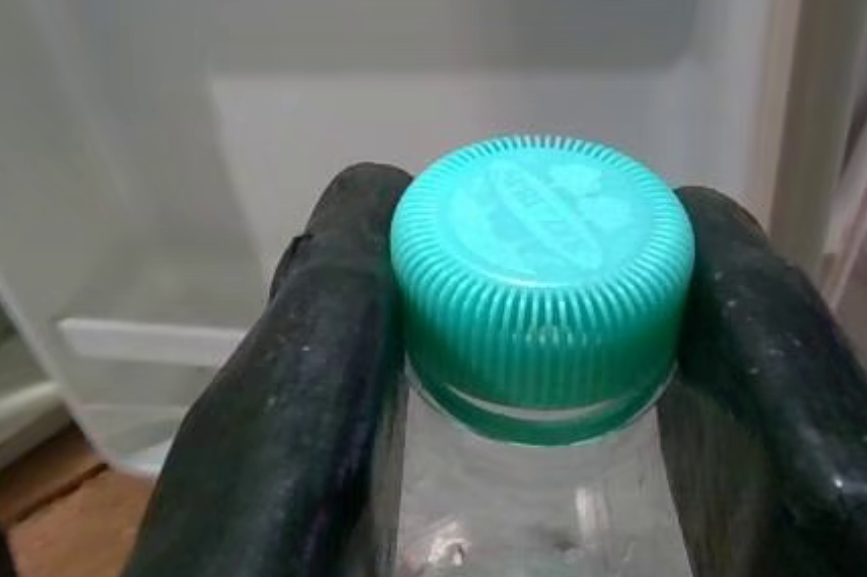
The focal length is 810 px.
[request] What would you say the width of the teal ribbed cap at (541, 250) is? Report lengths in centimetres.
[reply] I'd estimate 2.7 centimetres.
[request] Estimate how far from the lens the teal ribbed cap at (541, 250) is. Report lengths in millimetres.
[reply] The camera is 76 millimetres from the teal ribbed cap at (541, 250).
